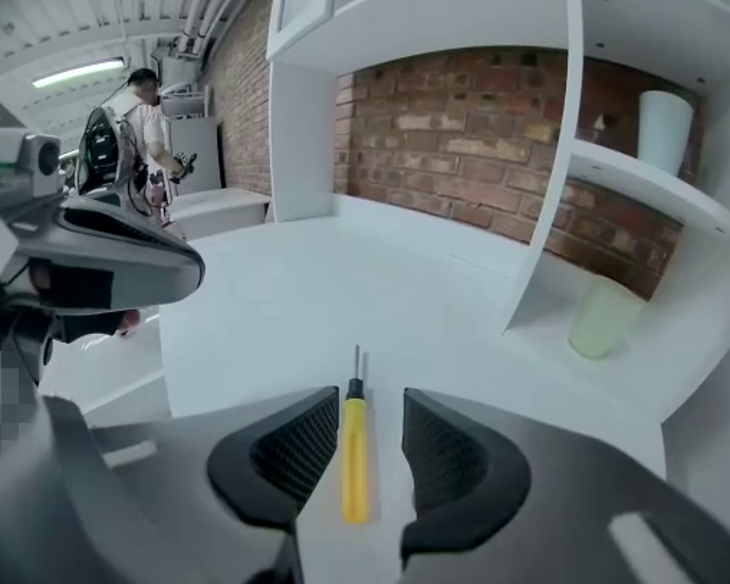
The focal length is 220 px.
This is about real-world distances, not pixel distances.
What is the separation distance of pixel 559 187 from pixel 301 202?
72.0 cm

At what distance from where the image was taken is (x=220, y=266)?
408 millimetres

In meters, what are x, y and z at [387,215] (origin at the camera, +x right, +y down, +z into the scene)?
(0.065, -0.230, 0.625)

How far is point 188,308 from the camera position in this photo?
291 mm

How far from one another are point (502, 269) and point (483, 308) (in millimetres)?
181

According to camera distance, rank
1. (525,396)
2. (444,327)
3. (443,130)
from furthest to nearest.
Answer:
1. (443,130)
2. (444,327)
3. (525,396)

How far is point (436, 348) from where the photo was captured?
251 mm

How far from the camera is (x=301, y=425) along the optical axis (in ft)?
0.25

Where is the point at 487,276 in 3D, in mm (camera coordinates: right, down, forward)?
(266, -33, 429)

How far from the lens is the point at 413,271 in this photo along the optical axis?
0.43 meters

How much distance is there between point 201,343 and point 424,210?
62.9cm

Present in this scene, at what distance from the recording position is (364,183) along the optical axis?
748mm

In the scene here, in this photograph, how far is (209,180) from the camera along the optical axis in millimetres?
1880

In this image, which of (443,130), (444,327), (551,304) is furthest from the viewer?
(443,130)

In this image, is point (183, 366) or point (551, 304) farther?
point (551, 304)

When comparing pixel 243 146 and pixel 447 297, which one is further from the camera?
pixel 243 146

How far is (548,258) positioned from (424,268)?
26.6 centimetres

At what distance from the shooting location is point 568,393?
181 mm

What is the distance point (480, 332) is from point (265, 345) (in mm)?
281

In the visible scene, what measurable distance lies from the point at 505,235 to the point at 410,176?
1.086 ft

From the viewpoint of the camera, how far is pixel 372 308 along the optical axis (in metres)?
0.32

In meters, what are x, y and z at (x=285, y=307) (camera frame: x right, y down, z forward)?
(-0.117, 0.022, 0.309)

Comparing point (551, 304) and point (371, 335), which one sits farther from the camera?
point (551, 304)
